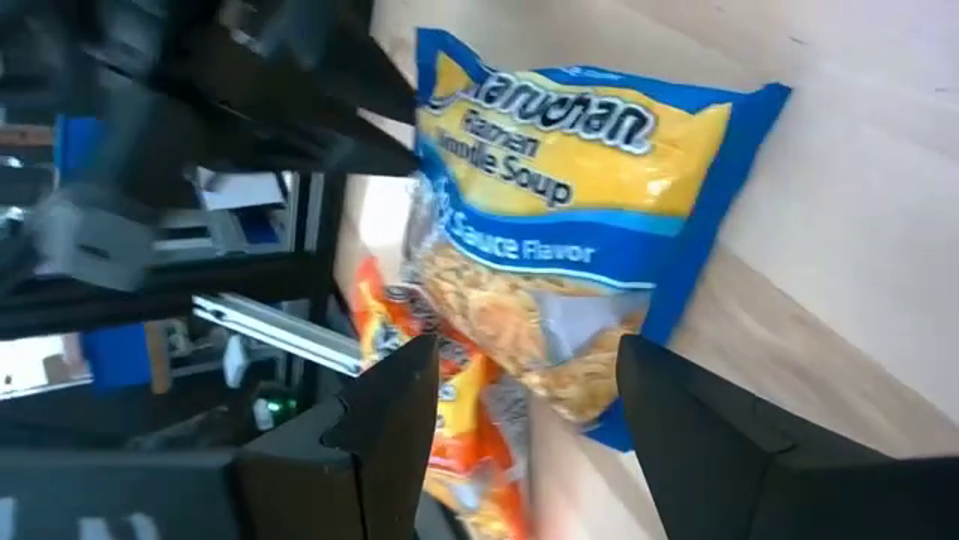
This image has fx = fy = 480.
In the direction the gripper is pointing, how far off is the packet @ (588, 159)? about 4.7 cm
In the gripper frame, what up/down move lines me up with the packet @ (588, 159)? up 3.7 cm
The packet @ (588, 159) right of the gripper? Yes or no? yes
